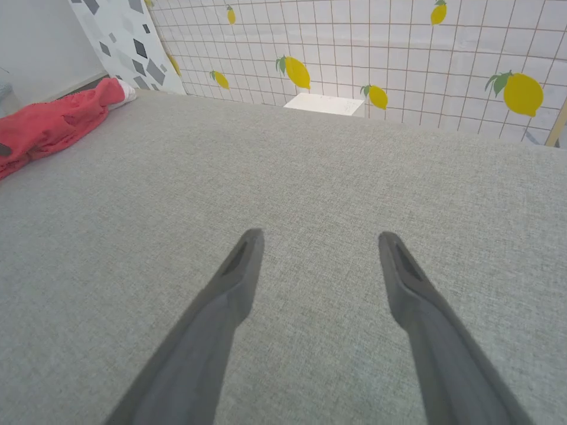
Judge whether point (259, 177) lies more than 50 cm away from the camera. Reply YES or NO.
NO.

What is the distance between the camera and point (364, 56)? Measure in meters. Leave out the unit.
0.730

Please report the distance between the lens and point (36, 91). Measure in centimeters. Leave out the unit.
164.0

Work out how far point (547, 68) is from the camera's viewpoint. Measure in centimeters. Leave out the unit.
52.9

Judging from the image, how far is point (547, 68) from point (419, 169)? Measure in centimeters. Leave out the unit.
58.0

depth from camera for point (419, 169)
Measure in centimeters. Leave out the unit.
23.0

